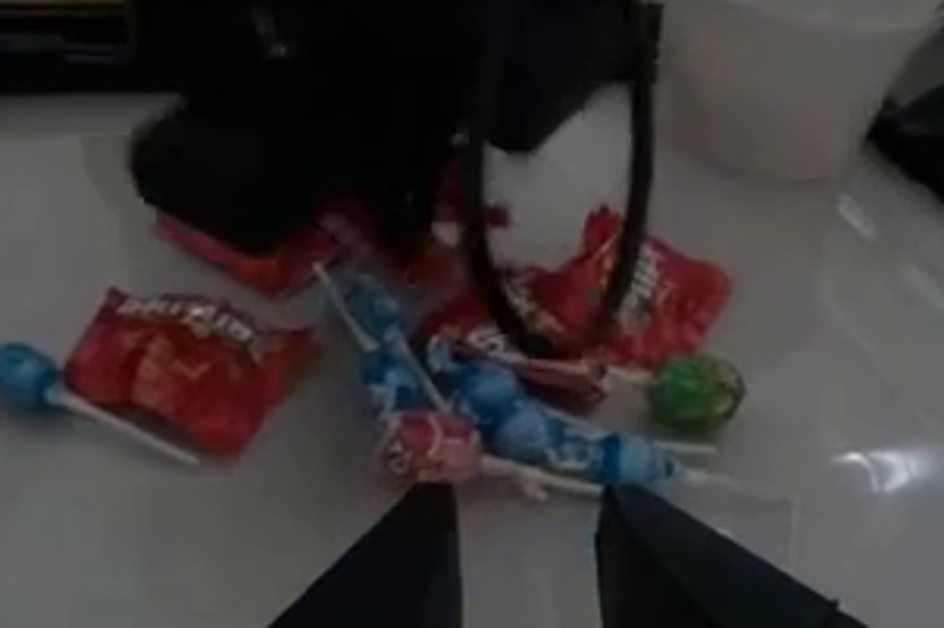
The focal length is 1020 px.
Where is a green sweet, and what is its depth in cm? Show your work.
Pixel: (689, 388)
Edges: (653, 373), (734, 413)
Size in the image = sqrt((734 - 653)^2 + (413 - 373)^2) = 90 px
Real size ≈ 3.1 cm
Depth = focal length * real size / size in the image = 1020 * 3.1 / 90 = 35.1 cm
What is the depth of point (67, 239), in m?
0.41
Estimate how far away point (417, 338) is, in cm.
37.1
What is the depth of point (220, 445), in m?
0.33
